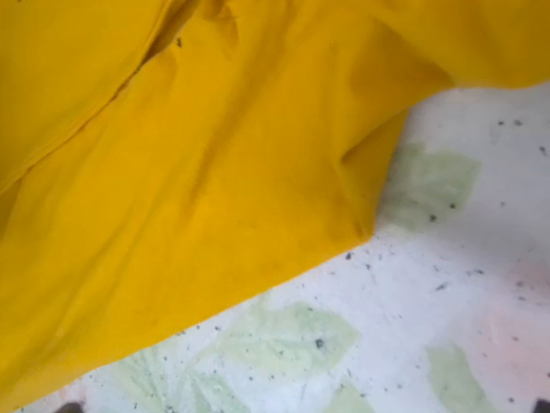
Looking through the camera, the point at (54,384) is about 23.5 centimetres away.
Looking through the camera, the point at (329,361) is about 17.0 centimetres away.
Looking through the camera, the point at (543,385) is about 13.9 centimetres away.
